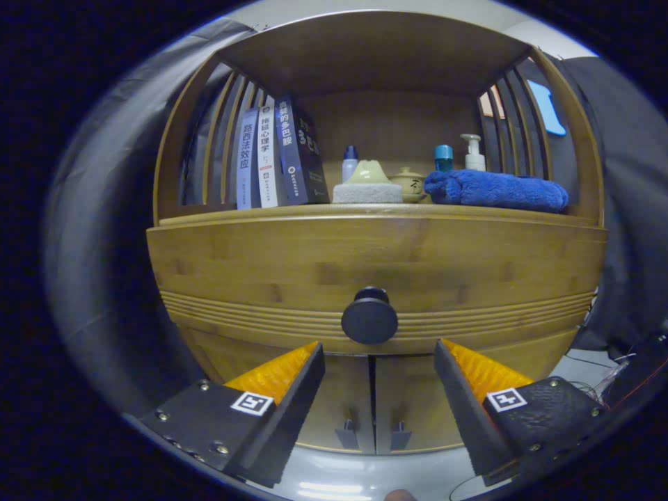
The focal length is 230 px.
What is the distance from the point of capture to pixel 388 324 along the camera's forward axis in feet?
0.43

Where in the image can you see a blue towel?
[495,190]

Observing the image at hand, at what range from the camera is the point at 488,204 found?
204 millimetres

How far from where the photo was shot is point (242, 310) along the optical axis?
20.2 centimetres

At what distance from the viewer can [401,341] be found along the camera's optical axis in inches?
6.69

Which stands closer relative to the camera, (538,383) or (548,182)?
(538,383)

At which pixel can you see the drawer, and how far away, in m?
(251, 271), 0.194 m

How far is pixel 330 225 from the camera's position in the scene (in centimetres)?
17.3

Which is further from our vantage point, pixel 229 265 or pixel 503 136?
pixel 503 136

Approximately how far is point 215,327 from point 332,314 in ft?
0.43

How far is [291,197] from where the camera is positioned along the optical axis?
38.4cm

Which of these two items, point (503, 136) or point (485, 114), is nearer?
point (503, 136)

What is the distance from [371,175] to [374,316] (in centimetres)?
16.1

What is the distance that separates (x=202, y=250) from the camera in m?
0.20

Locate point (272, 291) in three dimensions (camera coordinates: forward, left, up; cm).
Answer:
(19.4, 5.5, -4.1)

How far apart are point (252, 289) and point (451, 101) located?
648mm

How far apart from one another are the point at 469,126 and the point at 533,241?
0.48 meters

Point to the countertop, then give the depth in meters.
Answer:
[376,211], 0.171 meters

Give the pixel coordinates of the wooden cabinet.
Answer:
[223,362]

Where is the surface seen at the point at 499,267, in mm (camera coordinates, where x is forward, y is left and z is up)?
(152, -135, -15)

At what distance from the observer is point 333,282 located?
181 millimetres
